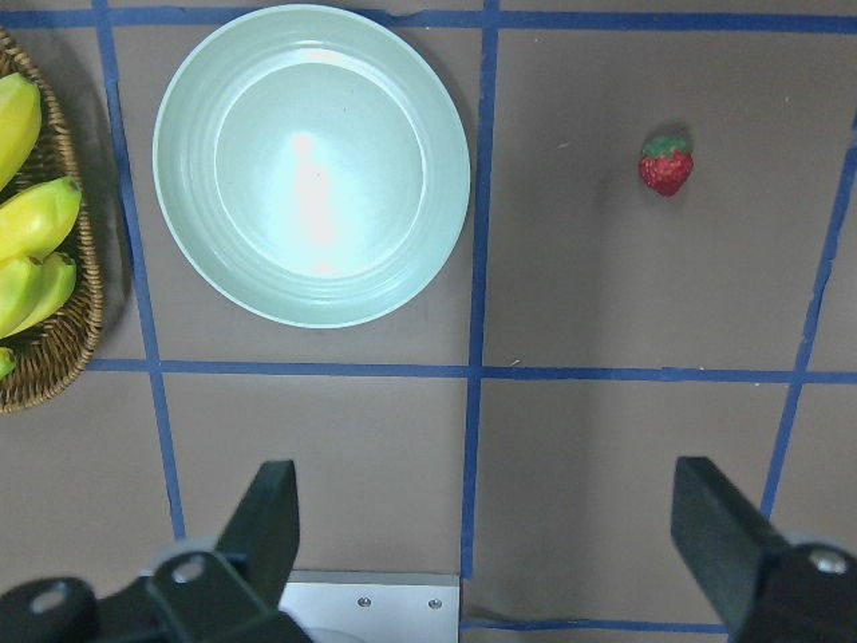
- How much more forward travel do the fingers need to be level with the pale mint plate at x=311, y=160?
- About 26.8 centimeters along the axis.
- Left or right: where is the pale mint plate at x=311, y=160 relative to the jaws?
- I'm going with left.
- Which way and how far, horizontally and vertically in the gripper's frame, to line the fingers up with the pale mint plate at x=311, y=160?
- You'd move 10.0 centimeters left and 8.8 centimeters up.
